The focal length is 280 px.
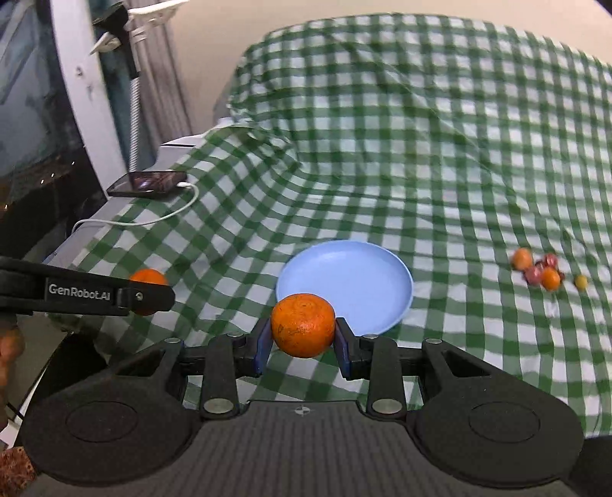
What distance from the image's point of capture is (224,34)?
2.499ft

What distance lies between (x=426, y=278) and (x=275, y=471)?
0.44 meters

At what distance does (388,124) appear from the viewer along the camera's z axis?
0.61 metres

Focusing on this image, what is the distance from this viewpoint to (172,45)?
0.81m

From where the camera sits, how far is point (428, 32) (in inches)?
18.97

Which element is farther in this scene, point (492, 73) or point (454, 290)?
point (492, 73)

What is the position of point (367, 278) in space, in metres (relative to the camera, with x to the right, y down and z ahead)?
(0.098, 0.036, 0.441)

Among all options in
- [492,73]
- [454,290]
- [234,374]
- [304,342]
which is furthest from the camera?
[492,73]

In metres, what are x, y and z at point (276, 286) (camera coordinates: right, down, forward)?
(-0.045, 0.050, 0.459)

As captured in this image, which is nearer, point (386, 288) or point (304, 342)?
point (304, 342)

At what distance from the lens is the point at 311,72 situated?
0.62 m

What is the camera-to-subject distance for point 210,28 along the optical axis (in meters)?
0.75

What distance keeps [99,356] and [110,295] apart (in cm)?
27.3

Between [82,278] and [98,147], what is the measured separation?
1143 millimetres

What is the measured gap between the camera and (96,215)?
39.4cm

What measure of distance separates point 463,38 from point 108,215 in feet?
2.77

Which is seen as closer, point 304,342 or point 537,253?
point 304,342

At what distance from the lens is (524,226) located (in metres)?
0.47

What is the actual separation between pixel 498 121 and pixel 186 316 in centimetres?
76.0

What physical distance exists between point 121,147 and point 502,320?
1217mm

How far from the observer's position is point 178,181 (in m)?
0.44

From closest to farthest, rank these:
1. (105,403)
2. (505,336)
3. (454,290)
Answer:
(105,403), (505,336), (454,290)

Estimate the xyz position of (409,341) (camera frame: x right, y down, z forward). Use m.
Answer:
(0.139, 0.114, 0.349)
